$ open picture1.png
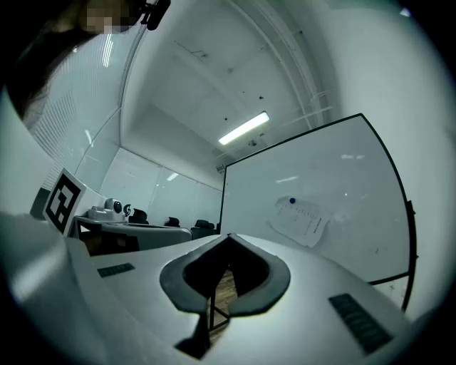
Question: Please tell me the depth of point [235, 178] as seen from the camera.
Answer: 0.96 m

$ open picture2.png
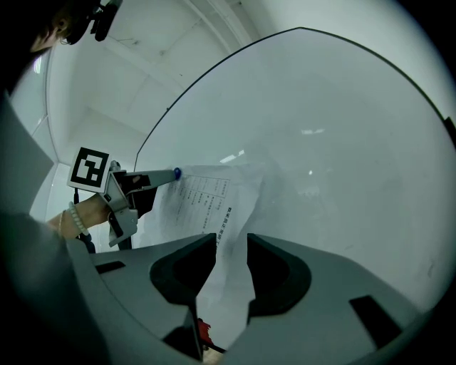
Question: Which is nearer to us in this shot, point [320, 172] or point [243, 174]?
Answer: point [320, 172]

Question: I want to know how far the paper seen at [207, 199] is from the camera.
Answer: 0.16 m

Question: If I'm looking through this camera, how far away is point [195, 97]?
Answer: 0.31 m

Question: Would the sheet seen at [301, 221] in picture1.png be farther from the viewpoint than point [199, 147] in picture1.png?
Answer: no

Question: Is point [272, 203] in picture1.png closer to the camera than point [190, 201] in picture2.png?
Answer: no

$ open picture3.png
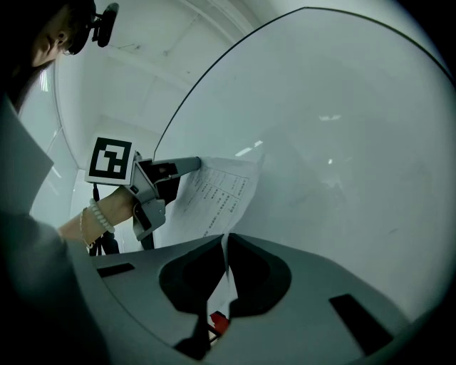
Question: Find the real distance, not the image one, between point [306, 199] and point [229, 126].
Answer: 0.17 m

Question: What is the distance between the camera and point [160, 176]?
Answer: 0.16 m

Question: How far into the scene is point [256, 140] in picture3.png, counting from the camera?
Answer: 0.14 m

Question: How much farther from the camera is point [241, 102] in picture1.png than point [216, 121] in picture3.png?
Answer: 1.93 m

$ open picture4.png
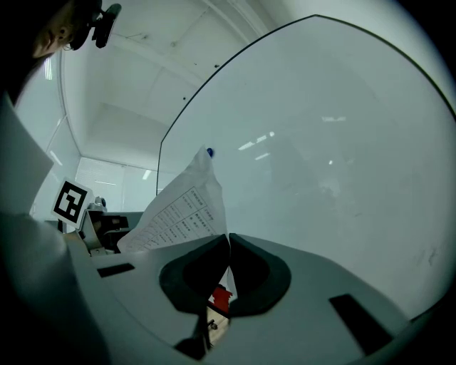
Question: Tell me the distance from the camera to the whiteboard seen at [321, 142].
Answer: 0.12 m

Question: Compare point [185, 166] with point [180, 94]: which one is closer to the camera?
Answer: point [185, 166]

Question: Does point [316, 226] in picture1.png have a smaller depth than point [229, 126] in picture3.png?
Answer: no

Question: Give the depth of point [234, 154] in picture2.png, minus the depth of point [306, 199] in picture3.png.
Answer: 0.06 m

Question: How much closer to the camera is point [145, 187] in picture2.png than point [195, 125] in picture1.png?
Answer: 2.83 m

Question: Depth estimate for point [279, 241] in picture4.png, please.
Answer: 0.14 m

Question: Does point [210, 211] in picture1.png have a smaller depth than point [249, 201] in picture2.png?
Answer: no

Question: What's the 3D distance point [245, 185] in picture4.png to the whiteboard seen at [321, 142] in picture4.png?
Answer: 0.14 m

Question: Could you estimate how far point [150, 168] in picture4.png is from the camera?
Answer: 2.42 m

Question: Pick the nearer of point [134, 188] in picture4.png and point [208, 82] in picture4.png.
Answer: point [208, 82] in picture4.png

